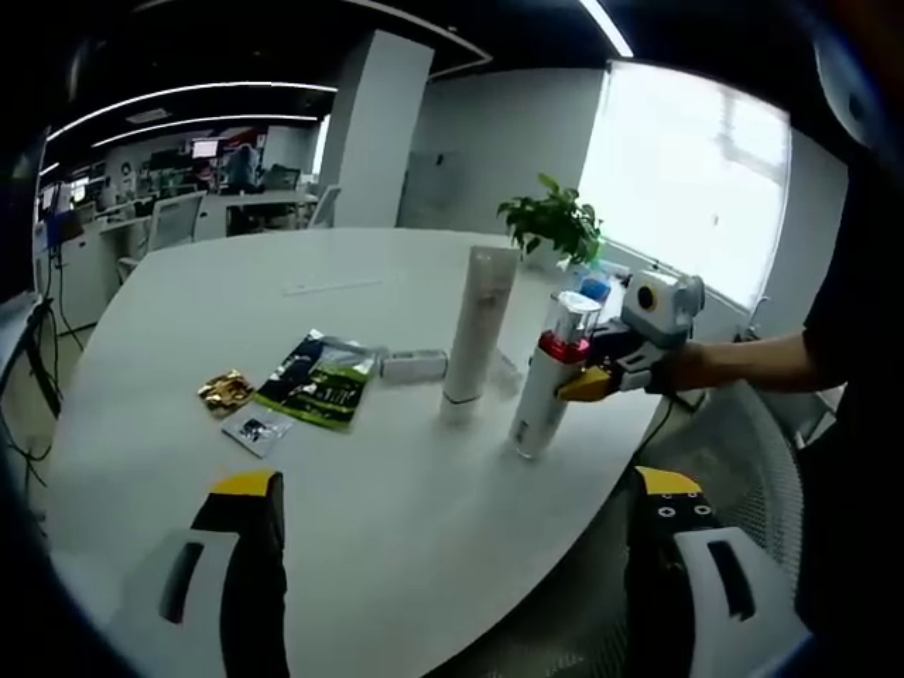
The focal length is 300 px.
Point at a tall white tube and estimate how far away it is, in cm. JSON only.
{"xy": [490, 264], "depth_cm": 23.4}
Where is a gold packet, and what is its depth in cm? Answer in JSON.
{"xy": [228, 391], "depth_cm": 26.0}
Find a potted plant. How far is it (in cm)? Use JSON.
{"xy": [551, 226], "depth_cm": 94.8}
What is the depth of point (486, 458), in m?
0.282
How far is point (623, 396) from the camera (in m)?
0.434
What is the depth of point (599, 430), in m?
0.348
